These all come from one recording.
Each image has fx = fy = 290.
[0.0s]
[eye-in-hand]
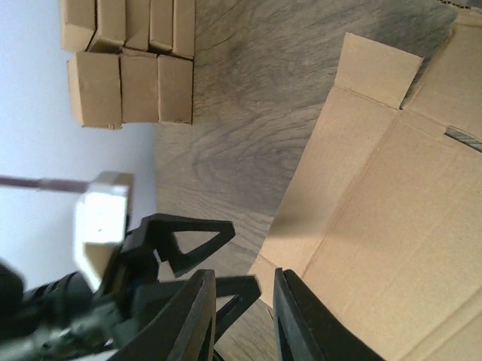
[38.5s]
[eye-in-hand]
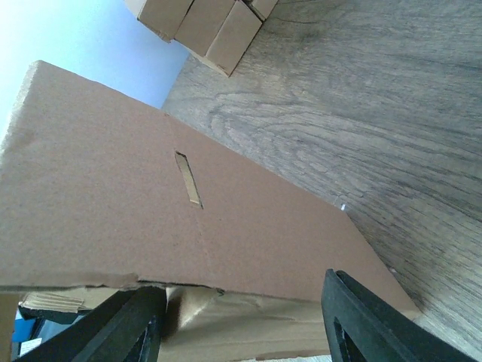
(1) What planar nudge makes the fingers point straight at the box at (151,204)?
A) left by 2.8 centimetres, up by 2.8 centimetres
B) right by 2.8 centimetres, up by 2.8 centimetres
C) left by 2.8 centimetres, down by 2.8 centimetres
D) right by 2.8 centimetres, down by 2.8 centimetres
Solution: A)
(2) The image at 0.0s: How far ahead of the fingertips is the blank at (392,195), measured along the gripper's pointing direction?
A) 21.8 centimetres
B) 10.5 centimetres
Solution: B)
